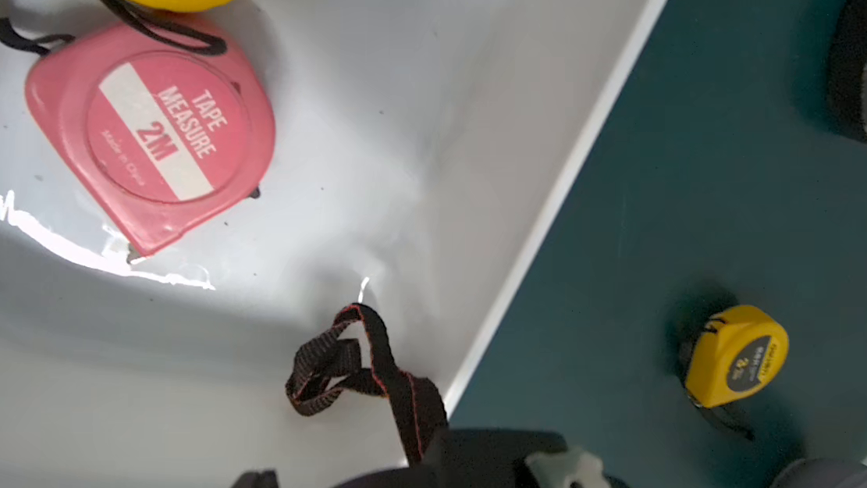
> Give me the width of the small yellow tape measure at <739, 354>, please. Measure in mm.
63 millimetres
